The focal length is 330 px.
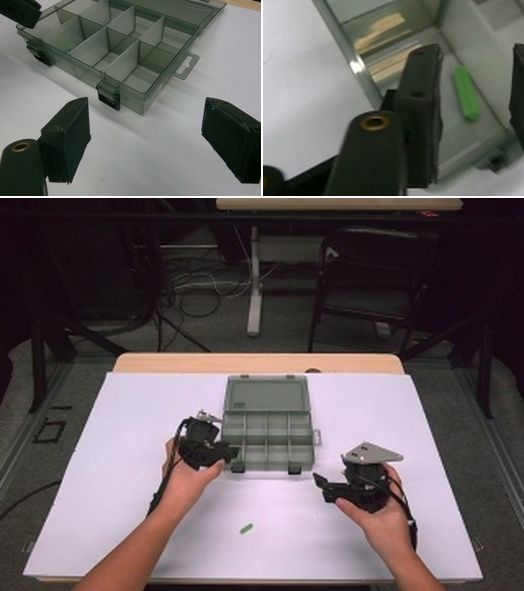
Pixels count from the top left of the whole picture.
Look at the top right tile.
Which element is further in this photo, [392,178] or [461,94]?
[461,94]

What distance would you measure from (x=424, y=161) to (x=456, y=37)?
84mm

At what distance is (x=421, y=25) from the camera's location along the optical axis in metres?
0.154

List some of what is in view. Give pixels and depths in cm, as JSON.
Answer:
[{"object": "green stick", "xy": [465, 93], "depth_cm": 14.9}]

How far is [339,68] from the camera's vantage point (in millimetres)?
158

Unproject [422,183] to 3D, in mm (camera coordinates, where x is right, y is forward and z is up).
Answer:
(7, 80, -20)

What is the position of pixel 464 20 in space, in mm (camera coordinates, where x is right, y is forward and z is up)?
(29, 133, 32)

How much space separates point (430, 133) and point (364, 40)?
0.240 ft

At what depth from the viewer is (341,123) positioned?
0.151 metres

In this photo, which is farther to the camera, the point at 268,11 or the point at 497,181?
the point at 268,11

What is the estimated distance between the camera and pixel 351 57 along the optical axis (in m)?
0.117

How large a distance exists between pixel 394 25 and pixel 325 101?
1.80 inches

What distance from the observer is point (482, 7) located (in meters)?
0.167

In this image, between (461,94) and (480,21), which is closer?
(480,21)

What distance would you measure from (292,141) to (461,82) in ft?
0.251

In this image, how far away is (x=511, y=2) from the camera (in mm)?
168

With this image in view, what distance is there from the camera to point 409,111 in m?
0.076

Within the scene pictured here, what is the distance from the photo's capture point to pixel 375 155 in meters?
0.064
